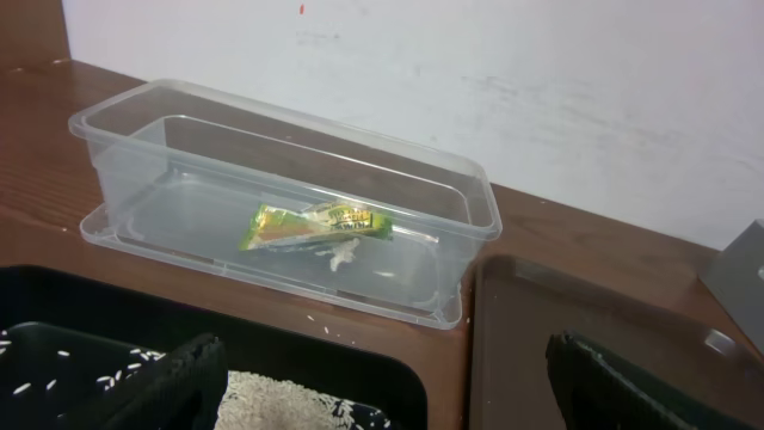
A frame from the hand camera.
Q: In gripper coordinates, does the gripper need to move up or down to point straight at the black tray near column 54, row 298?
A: Move the gripper down.
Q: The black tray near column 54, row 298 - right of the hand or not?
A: nope
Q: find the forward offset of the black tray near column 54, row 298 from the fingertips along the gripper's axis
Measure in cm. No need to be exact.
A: About 12 centimeters along the axis.
